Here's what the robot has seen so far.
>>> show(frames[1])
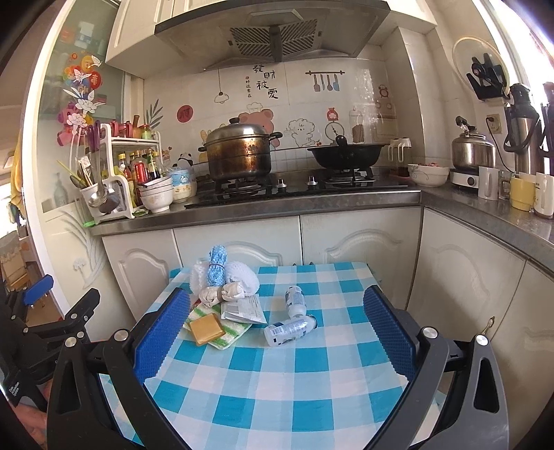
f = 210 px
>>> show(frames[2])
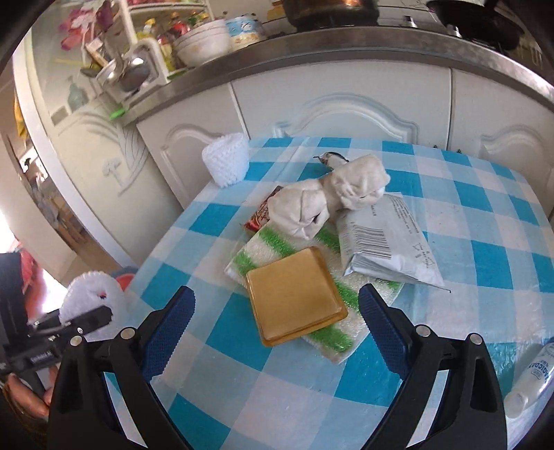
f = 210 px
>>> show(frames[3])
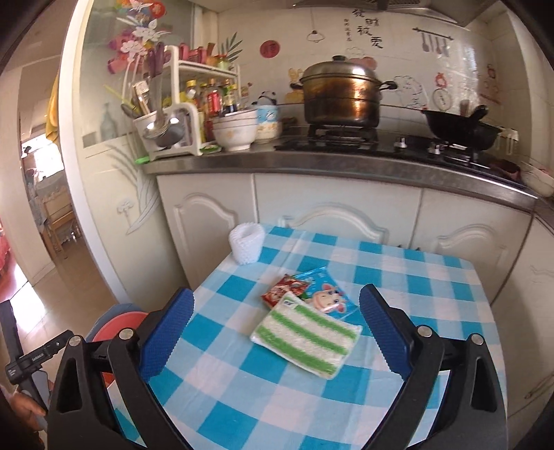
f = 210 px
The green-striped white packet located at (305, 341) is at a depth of 251 mm.
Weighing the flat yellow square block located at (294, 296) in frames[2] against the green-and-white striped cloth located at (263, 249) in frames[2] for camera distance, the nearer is the flat yellow square block.
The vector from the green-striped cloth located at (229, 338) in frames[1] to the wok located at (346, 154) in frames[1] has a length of 661 mm.
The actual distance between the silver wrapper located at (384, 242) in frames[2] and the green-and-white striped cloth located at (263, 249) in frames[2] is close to 97 mm.
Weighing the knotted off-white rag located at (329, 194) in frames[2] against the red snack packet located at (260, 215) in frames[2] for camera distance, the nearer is the knotted off-white rag.
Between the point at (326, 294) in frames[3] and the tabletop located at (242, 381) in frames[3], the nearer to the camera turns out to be the tabletop located at (242, 381) in frames[3].
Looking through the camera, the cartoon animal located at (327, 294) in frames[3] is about 333 mm away.
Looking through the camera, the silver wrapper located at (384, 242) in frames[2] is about 137 mm away.
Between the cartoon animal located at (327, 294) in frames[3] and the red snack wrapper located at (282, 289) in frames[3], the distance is 75 mm.
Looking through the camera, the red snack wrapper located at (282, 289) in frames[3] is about 341 mm away.
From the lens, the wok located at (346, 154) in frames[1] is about 688 mm away.
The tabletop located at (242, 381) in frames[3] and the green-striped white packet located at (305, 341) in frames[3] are 99 mm apart.
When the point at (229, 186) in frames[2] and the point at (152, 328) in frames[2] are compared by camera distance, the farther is the point at (229, 186) in frames[2].
